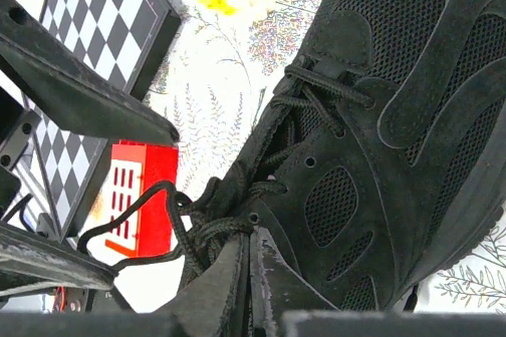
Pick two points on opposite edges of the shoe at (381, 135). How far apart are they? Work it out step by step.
Real size ≈ 11.0 cm
Endpoints: (293, 62), (491, 227)
Size in the image = √((491 - 293)² + (227 - 62)²) = 258 px
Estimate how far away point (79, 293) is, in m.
0.505
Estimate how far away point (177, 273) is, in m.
0.370
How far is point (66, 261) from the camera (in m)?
0.154
